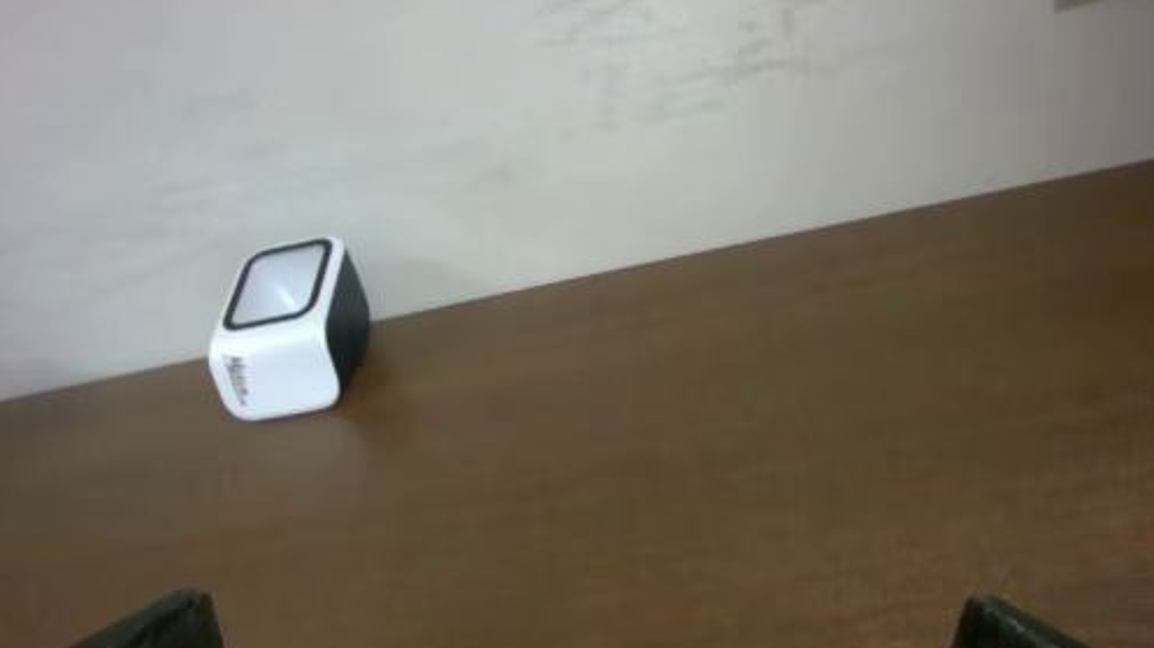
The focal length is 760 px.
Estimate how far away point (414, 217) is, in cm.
60.7
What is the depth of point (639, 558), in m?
0.339
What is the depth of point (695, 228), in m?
0.609
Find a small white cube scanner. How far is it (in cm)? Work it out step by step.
Position in the image: (289, 344)
Edge pixels: (212, 345), (367, 314)
Apparent size = sqrt((367 - 212)**2 + (345 - 314)**2) = 158 px
Actual size ~ 11.5 cm
Depth = focal length * actual size / apparent size = 760 * 11.5 / 158 = 55.3 cm
